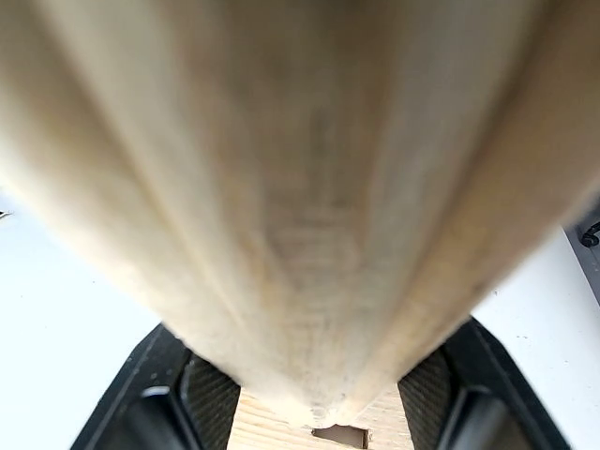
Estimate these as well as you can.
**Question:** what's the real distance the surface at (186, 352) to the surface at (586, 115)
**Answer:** ~7.6cm

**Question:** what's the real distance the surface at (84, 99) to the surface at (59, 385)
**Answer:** ~33.0cm

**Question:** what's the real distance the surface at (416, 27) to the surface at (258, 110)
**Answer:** ~2.1cm

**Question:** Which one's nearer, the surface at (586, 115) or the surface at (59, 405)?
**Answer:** the surface at (586, 115)

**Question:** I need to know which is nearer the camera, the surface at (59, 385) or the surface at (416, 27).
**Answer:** the surface at (416, 27)

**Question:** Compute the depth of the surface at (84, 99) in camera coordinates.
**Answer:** ~3.8cm

